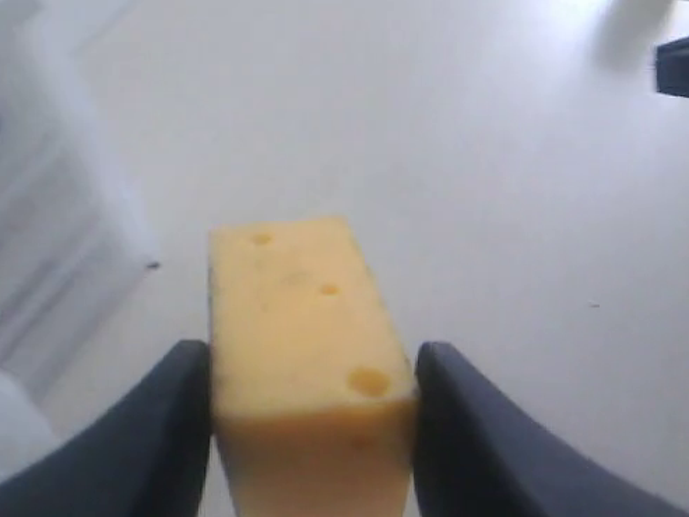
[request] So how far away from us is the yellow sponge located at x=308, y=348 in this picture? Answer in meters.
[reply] Depth: 0.116 m.
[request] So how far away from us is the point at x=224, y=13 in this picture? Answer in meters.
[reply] Depth: 0.754 m.
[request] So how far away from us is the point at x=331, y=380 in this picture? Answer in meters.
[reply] Depth: 0.111 m.
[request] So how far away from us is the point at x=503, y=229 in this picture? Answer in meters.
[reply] Depth: 0.524 m.
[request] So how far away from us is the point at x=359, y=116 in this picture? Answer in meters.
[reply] Depth: 0.623 m.
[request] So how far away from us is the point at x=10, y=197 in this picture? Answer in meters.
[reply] Depth: 0.391 m.
